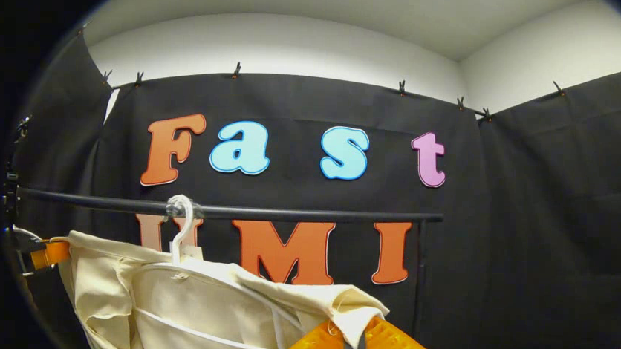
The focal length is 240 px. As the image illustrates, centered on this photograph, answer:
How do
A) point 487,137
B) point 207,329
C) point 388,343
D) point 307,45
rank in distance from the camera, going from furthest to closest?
point 307,45 → point 487,137 → point 207,329 → point 388,343

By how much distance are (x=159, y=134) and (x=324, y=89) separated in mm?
788

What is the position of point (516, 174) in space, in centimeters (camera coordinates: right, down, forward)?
(101.7, -3.8, 84.9)

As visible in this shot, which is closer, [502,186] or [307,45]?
[502,186]

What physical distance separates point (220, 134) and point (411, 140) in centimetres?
83.6

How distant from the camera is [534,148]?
2.476 ft

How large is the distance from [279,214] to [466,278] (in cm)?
107.5

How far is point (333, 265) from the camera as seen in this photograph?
0.83 meters

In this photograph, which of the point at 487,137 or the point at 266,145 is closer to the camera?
the point at 266,145

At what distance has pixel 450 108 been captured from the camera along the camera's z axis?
111.2 cm

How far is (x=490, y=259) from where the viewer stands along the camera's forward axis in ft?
2.90

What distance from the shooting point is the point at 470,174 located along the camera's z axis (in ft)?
3.30

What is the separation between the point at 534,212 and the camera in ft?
2.31

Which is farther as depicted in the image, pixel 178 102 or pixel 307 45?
pixel 307 45

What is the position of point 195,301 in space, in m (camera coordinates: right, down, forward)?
(-0.155, 0.171, 0.233)

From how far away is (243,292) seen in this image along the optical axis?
0.22 meters

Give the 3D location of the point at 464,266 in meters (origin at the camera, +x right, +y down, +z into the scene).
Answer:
(0.729, 0.492, 0.872)

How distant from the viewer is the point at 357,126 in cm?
99.5

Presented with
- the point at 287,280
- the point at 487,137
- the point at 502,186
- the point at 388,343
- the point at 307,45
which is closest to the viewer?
the point at 388,343

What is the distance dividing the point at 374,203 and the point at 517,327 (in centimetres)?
104.9

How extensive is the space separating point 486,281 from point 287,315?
1.23m

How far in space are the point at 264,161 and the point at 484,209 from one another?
3.610ft

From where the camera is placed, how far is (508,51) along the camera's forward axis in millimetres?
1125
